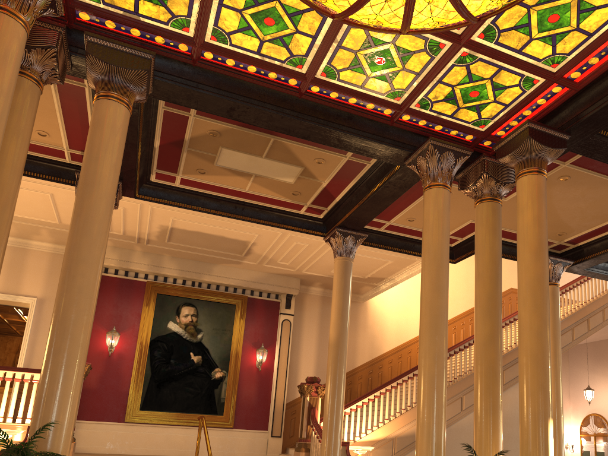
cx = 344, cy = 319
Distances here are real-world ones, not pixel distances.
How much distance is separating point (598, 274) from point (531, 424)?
7.01 meters

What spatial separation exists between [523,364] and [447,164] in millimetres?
2759

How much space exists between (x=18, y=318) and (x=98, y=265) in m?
10.7

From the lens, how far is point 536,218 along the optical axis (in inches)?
239

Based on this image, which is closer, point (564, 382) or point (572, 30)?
point (572, 30)

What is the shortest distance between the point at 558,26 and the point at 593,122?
1.41 metres

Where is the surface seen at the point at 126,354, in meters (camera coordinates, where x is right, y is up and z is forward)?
(-5.22, -0.82, 12.36)

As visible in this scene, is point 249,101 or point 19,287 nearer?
point 249,101

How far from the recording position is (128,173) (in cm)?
787

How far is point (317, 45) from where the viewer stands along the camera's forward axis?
550 cm

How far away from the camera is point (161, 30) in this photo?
17.6 feet

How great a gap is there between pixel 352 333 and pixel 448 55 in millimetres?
10099

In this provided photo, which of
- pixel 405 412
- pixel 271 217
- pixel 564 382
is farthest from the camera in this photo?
pixel 564 382

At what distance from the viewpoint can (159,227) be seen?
11.0 meters

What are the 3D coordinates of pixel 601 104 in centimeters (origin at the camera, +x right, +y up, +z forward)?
(286, 243, 582)

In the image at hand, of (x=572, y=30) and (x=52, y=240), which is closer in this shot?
(x=572, y=30)

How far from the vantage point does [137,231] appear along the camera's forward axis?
11.2 m

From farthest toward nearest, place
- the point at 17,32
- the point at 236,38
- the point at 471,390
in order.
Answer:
the point at 471,390 → the point at 236,38 → the point at 17,32

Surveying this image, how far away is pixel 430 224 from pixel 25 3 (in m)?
4.62

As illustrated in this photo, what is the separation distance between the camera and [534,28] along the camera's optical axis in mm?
5135

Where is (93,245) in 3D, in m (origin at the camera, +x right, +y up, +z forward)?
(-2.40, 0.71, 4.91)

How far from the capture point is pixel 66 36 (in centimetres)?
512

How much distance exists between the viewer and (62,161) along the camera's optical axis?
8209 millimetres
